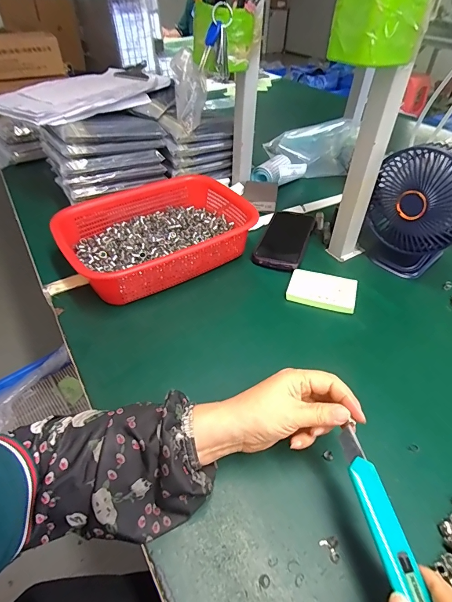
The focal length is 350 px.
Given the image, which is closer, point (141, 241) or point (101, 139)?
point (141, 241)

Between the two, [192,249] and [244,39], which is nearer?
[192,249]

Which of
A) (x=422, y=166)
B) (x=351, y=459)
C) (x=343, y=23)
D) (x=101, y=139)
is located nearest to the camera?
(x=351, y=459)

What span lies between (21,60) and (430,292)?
1.402 metres

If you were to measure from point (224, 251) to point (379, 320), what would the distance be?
243mm

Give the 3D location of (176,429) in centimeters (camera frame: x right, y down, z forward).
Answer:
(-4.1, 10.9, 29.2)

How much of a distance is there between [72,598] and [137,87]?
822 mm

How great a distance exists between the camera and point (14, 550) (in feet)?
0.851

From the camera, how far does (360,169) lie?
0.481 metres

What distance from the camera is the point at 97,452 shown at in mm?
288

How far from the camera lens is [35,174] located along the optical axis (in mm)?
930

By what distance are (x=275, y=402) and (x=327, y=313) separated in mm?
227

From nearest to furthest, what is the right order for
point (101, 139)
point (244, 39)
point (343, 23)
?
point (343, 23) < point (244, 39) < point (101, 139)

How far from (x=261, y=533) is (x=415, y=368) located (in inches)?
10.61

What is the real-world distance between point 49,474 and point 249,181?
658 millimetres

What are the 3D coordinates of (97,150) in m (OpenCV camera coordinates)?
(-0.228, -0.266, 0.614)

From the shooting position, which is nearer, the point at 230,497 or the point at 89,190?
the point at 230,497

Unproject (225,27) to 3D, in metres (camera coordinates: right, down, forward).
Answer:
(-0.001, -0.405, 0.512)

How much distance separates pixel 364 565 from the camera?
0.923 ft

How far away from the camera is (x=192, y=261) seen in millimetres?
500

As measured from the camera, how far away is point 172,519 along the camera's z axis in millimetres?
300

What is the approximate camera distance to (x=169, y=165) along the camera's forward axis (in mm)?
692

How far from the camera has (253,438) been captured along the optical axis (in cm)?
29.6
